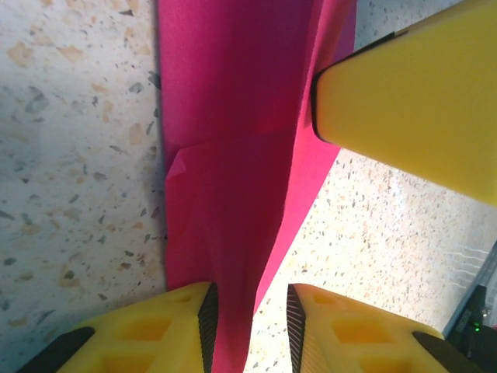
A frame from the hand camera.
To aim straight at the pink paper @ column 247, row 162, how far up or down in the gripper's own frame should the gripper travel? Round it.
4 cm up
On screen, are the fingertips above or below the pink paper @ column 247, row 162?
below
